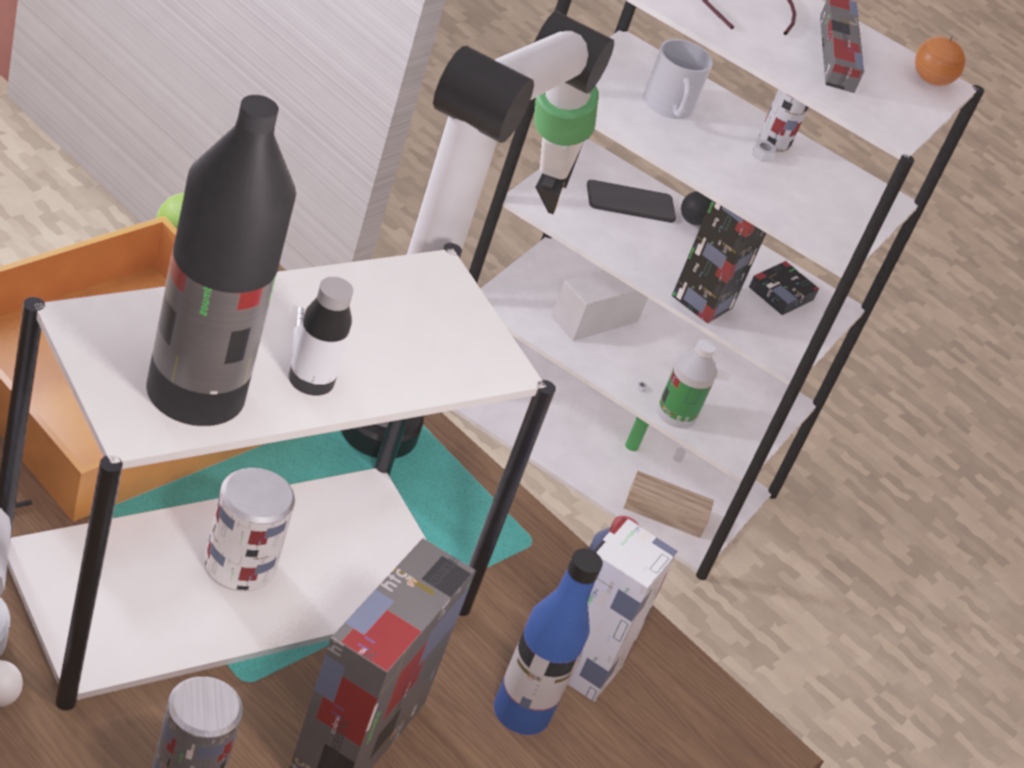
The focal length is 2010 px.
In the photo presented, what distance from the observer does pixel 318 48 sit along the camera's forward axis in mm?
3103

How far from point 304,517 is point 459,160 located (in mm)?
425

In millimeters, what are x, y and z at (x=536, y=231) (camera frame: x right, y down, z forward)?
(48, -296, 3905)

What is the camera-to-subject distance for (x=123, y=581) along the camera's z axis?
1.997m

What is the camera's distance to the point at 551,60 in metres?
2.115

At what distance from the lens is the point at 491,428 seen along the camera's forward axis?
3450 mm

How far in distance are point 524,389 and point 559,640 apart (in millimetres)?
243

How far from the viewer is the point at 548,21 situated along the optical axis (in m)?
2.279

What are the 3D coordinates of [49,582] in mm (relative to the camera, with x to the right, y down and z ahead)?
(-454, 195, 1972)

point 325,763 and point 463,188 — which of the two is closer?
point 325,763

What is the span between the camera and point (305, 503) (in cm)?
214.0

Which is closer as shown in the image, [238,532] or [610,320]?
[238,532]

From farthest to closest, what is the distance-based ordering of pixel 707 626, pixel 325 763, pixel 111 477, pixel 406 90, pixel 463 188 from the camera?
pixel 707 626 > pixel 406 90 > pixel 463 188 > pixel 325 763 > pixel 111 477

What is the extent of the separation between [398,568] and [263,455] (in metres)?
0.397

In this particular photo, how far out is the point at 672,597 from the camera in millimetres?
3283

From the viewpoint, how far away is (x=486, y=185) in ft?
13.027

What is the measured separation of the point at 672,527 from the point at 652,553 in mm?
1422
